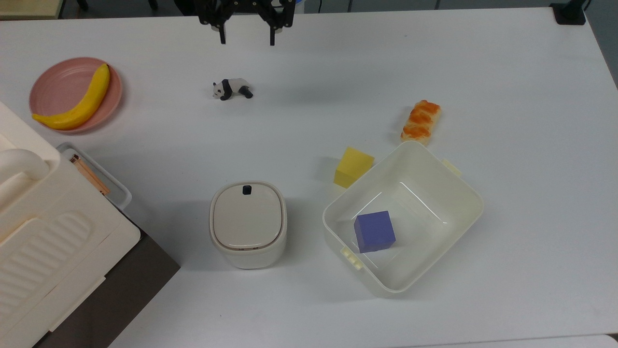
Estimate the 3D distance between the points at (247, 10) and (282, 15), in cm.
5.7
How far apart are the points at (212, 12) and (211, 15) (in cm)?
0.6
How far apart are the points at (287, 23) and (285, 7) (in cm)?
3.3
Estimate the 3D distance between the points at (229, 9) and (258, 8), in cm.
4.2
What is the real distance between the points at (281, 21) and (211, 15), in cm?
10.4
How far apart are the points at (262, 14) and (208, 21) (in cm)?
8.3
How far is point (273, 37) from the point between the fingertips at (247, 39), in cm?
4.5
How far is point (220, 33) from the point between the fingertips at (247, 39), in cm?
4.8
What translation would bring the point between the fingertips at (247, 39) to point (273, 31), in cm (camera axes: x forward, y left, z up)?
-2.5, -4.4, 0.6
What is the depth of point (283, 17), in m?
0.640
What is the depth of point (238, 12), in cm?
62.3
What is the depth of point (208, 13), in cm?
63.8
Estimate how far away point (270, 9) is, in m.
0.637
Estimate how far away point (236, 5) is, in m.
0.599
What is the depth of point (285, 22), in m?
0.643
